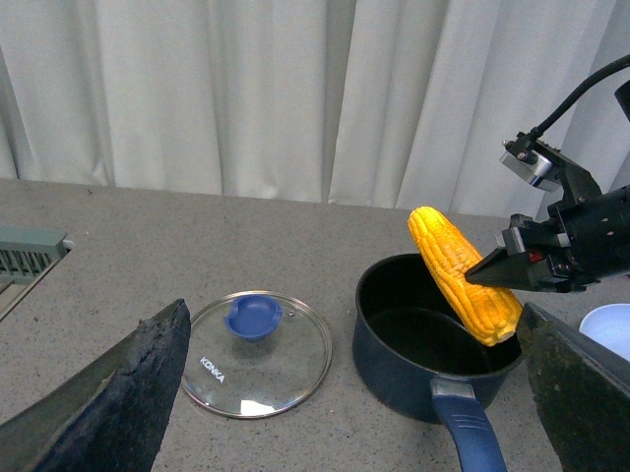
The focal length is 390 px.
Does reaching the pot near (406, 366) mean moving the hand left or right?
Going by the photo, right.
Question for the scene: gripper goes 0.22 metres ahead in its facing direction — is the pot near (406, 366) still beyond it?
no
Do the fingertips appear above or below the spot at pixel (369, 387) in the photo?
The fingertips appear above the spot at pixel (369, 387) in the photo.
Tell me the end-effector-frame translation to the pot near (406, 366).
Go 0.068 metres to the right, 0.193 metres down and 0.159 metres forward.
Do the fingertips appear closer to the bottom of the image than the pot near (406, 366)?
No.
